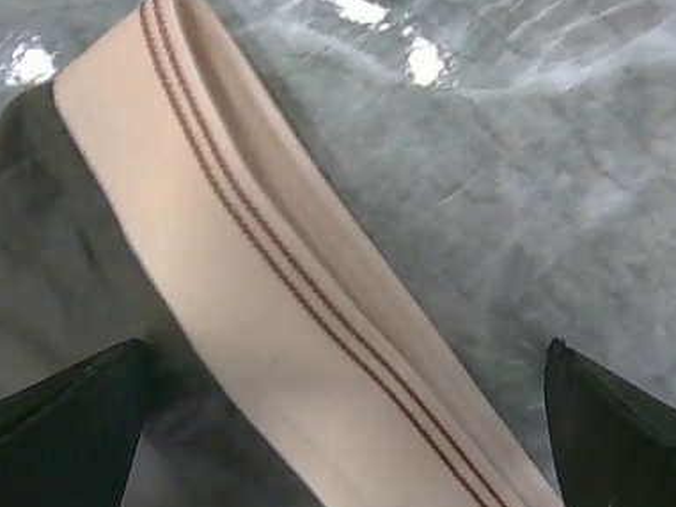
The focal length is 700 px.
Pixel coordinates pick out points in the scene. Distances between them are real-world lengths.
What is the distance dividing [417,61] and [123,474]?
101 millimetres

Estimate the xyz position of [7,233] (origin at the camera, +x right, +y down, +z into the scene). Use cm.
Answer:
(-7.4, -0.4, 15.8)

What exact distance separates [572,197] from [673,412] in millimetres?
55

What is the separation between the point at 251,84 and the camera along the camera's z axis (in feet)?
0.461

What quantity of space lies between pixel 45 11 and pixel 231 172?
5.6 centimetres

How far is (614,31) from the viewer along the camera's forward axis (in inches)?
5.40

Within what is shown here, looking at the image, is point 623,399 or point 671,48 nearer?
point 623,399

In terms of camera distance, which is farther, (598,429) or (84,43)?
(84,43)

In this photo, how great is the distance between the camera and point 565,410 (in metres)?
0.131

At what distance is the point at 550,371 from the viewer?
142mm

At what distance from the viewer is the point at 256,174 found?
5.49 inches

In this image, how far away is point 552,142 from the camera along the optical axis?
14.2 centimetres

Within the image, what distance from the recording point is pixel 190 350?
0.157 m

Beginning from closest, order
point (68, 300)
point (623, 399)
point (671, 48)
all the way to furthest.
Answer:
point (623, 399)
point (671, 48)
point (68, 300)

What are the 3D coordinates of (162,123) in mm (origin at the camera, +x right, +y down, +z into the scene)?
(-34, -25, 138)

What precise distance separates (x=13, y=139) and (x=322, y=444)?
3.75 inches

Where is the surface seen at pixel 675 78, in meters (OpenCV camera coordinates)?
(0.067, -0.035, 0.137)

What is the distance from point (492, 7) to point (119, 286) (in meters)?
0.099

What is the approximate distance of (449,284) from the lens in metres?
0.149

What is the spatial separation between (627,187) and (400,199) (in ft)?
0.154

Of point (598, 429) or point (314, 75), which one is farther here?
point (314, 75)

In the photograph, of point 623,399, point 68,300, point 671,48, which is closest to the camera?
point 623,399

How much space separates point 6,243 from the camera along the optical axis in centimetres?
15.9
